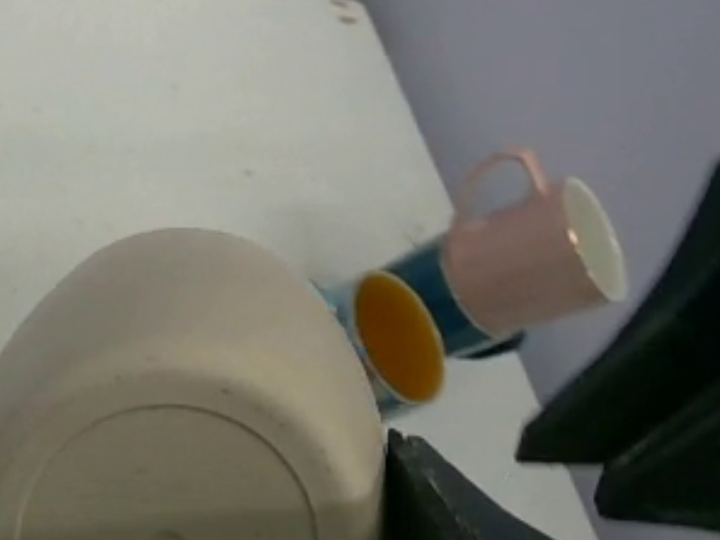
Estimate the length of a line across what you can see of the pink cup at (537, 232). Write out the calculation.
Actual size ~ 11.3 cm
Opposite edges: (443, 262), (605, 211)
Apparent size = sqrt((605 - 443)**2 + (262 - 211)**2) = 170 px
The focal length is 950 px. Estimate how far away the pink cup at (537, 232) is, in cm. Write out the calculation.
Depth = focal length * actual size / apparent size = 950 * 11.3 / 170 = 63.1 cm
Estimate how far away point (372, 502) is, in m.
0.122
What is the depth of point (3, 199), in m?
0.535
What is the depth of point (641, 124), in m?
0.845
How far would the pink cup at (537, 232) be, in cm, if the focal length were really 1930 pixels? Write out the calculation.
Depth = focal length * actual size / apparent size = 1930 * 11.3 / 170 = 128.3 cm
